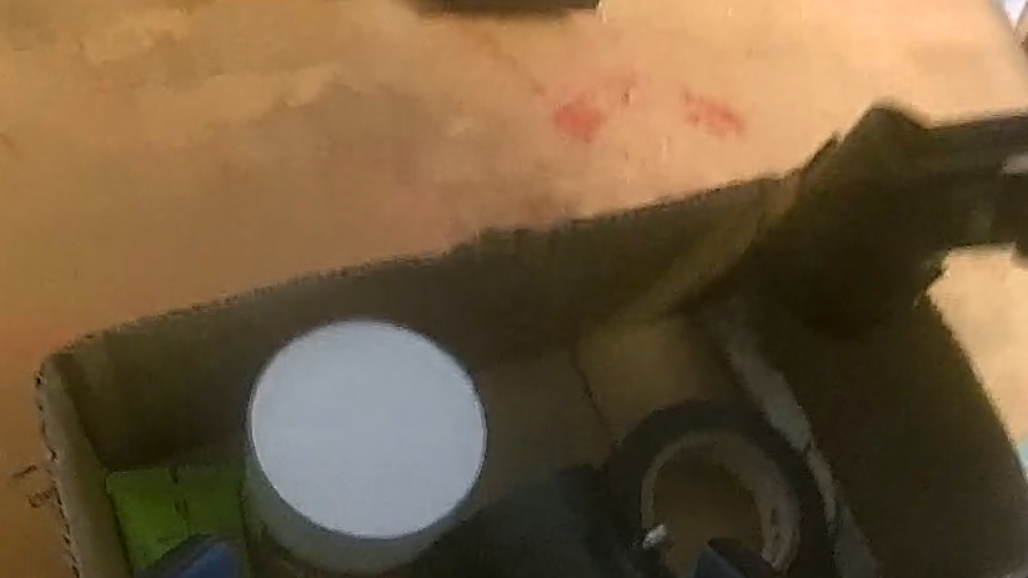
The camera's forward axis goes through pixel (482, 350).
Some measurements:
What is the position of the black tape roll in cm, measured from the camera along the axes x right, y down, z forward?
(7.1, 3.7, 26.2)
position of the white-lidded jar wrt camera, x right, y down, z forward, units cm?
(-1.9, 1.6, 19.3)
